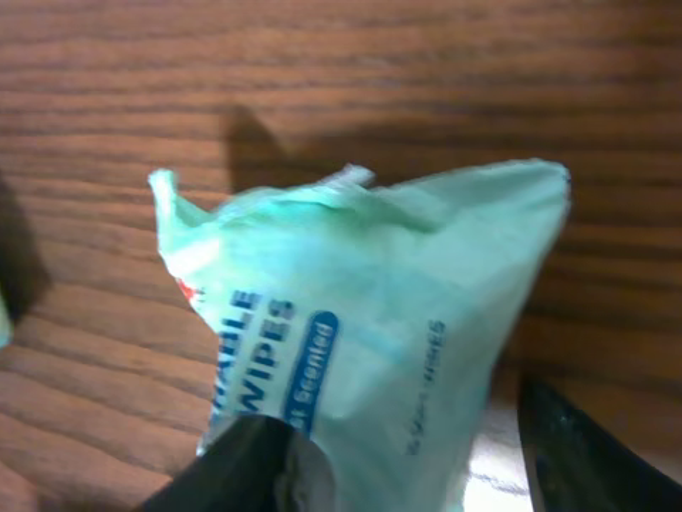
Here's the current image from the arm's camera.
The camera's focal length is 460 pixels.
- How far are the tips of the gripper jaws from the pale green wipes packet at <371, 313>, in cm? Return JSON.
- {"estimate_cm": 3.3}
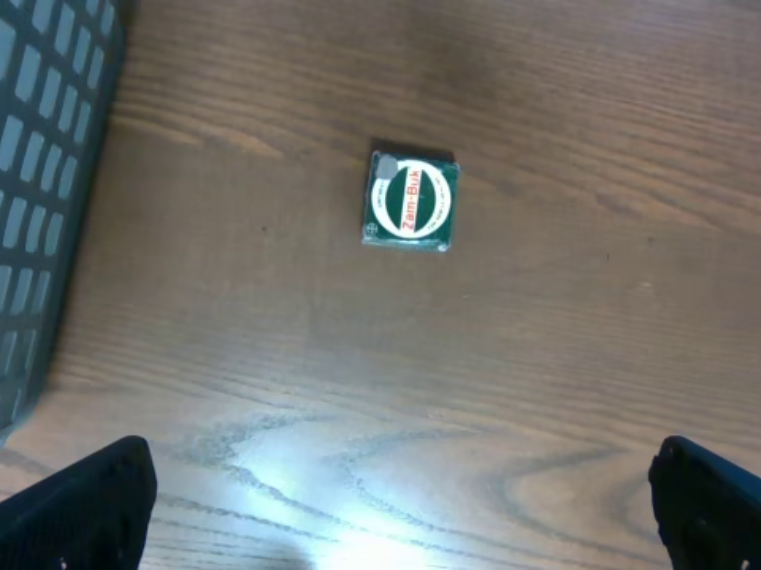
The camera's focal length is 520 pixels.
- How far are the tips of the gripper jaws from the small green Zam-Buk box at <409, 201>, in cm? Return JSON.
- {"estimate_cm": 28.3}
